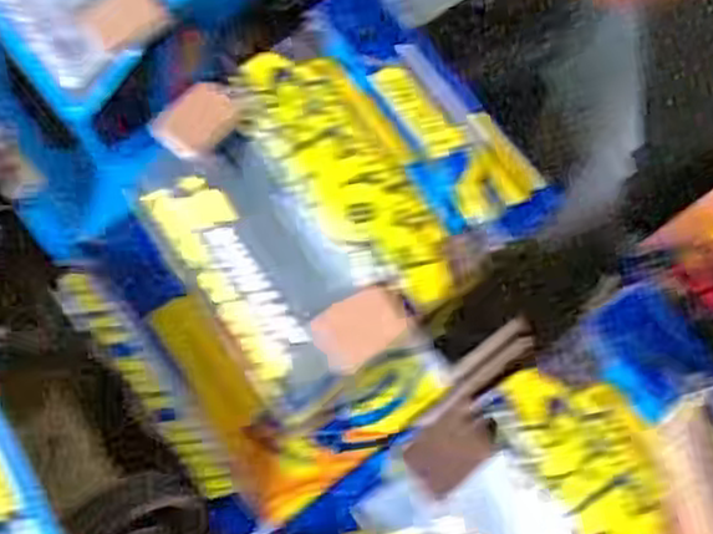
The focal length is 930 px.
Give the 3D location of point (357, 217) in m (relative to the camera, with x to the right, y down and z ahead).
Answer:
(0.000, -0.015, 0.284)

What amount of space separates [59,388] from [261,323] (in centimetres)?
7.5

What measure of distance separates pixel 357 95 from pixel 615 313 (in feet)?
0.341

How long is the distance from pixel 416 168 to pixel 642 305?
0.258ft

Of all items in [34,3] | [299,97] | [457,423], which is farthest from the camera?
[34,3]

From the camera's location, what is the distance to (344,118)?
294mm

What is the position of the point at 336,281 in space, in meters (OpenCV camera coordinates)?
(-0.006, 0.004, 0.280)

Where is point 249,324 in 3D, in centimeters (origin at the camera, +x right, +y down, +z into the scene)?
(-3.4, 1.8, 29.8)

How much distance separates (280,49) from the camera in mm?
301

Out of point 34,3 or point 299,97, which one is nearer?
point 299,97

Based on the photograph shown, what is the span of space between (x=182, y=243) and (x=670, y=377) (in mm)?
156

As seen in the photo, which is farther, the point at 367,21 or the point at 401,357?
the point at 401,357

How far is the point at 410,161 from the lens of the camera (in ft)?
0.949

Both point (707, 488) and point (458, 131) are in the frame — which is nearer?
point (707, 488)

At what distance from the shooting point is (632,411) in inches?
10.48

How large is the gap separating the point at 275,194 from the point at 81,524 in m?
0.121

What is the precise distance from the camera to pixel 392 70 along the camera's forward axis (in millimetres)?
292

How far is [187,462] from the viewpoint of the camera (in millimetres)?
313

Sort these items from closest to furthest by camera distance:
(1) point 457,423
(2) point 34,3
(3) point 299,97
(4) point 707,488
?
(4) point 707,488 → (1) point 457,423 → (3) point 299,97 → (2) point 34,3

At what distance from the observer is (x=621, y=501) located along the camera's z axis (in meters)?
0.261

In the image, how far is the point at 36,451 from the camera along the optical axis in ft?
0.987

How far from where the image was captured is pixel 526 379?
27.1 centimetres
